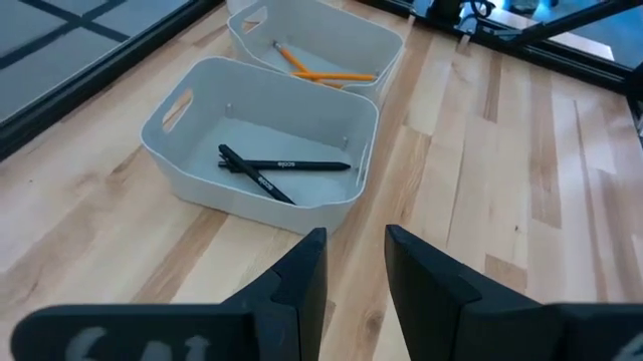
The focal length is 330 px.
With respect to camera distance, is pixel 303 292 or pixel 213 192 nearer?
pixel 303 292

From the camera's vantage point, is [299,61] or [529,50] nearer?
[299,61]

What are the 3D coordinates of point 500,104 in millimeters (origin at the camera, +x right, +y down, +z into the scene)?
(278, -125, 510)

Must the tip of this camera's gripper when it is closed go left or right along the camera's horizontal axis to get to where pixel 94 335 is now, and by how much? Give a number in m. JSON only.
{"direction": "left", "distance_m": 0.036}

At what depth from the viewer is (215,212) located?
32.5cm

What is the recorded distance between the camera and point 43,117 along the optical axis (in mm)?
346

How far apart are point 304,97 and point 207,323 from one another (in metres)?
0.34

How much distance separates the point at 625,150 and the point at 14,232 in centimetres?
76.7

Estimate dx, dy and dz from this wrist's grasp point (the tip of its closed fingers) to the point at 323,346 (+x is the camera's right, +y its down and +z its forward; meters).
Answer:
(-0.012, 0.117, 0.161)

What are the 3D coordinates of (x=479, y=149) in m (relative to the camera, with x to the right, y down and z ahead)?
(0.211, -0.046, 0.443)

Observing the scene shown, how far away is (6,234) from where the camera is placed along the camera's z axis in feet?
0.92

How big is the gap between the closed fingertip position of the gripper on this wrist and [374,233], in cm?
23.8

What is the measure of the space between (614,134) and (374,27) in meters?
0.42

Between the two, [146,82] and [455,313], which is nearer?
[455,313]

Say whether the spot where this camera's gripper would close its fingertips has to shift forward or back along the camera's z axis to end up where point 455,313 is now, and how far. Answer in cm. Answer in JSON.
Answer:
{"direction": "back", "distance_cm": 4.9}

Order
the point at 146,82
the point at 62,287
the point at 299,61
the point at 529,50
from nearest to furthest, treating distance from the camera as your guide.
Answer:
the point at 62,287, the point at 146,82, the point at 299,61, the point at 529,50

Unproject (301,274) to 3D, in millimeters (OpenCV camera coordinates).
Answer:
(-5, 20, 71)

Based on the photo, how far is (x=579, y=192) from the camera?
426 millimetres

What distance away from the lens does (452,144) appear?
43.9 cm

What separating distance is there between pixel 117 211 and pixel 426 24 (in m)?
0.59

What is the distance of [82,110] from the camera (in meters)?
0.37

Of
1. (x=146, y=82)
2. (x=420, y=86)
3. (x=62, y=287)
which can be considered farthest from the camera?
(x=420, y=86)

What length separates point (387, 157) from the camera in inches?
16.01

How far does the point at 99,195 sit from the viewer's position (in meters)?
0.32

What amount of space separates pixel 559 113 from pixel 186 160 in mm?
562

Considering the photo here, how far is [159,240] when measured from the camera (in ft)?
0.99

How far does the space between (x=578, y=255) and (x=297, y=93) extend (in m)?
0.36
